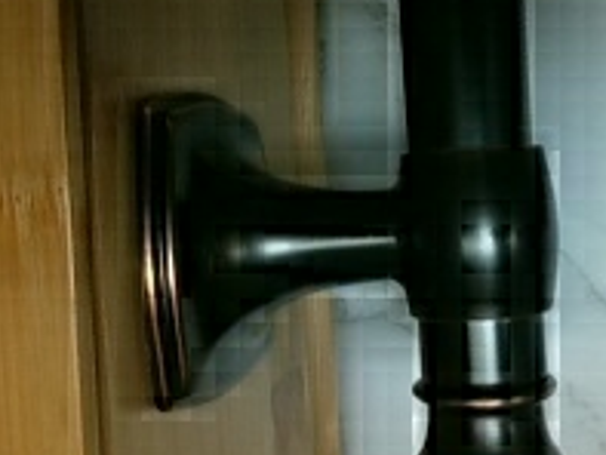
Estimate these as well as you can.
Of point x=481, y=90 and point x=287, y=447, which has the smaller depth?
Point x=481, y=90
If I drew a straight line from point x=146, y=339 to point x=481, y=90, how long would it be? Roughly is fine.
~64 mm
the camera and point x=146, y=339 more than 100 mm apart? True or false?
True
depth of point x=124, y=164
Roughly is fine.
~145 mm
What distance is there between point x=512, y=87 and point x=441, y=373? Roughly is fine.
~48 mm
Which object lies further away from the lens, point x=512, y=87 or point x=536, y=102?
Point x=536, y=102
distance from camera to point x=441, y=373? Roughly is fine.
~155 mm
